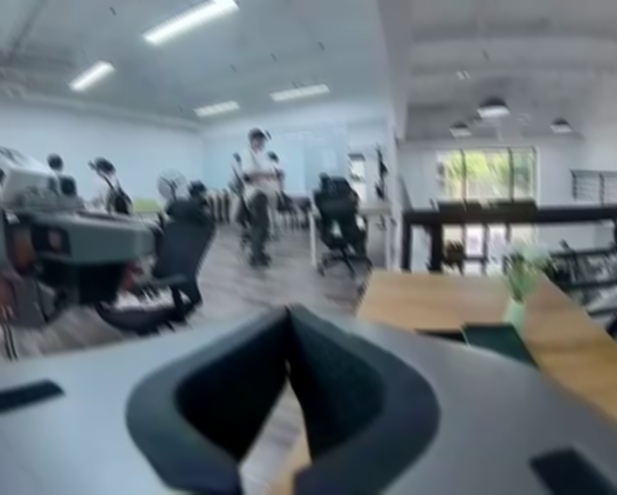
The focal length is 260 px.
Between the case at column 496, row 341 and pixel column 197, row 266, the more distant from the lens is pixel column 197, row 266.
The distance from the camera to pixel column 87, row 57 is 9.1 ft.
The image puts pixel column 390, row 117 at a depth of 15.6 ft.
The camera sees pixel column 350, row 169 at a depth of 17.5 ft.
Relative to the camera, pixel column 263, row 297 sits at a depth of 8.6 ft.
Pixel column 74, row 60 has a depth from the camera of 8.9 ft.
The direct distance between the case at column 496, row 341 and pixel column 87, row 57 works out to 19.5 ft.
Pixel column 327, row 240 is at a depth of 9.8 ft.
